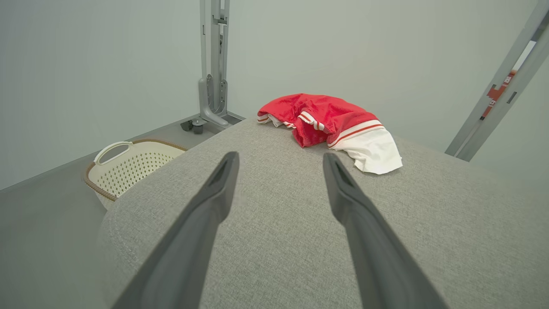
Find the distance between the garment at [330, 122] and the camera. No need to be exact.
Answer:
about 35 centimeters
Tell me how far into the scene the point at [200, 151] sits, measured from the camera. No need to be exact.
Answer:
about 34 centimeters
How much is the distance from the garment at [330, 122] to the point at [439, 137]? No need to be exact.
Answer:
about 59 centimeters
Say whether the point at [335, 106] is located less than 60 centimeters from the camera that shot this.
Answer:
yep
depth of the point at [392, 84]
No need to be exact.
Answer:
about 71 centimeters
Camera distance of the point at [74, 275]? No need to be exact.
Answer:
about 46 centimeters
